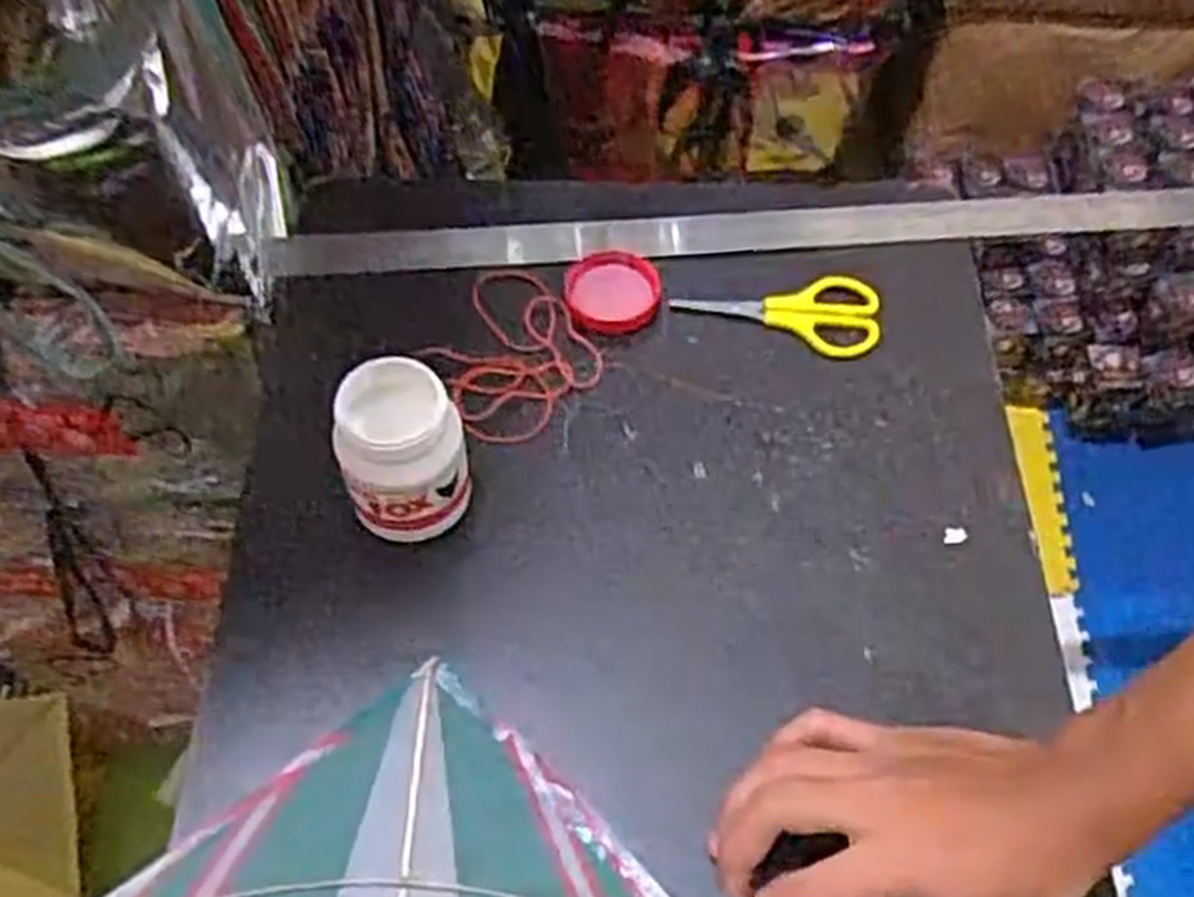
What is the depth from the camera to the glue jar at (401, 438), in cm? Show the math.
Edges: (401, 356), (401, 543)
True size across the view ~ 8.9 cm
Size in the image = 543 - 356 = 187 px
Focal length ~ 1130 px
Distance = focal length * true size / size in the image = 1130 * 8.9 / 187 = 53.8 cm
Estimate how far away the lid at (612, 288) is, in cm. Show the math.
Edges: (562, 292), (662, 292)
True size across the view ~ 5.6 cm
Size in the image = 662 - 562 = 100 px
Distance = focal length * true size / size in the image = 1130 * 5.6 / 100 = 63.3 cm
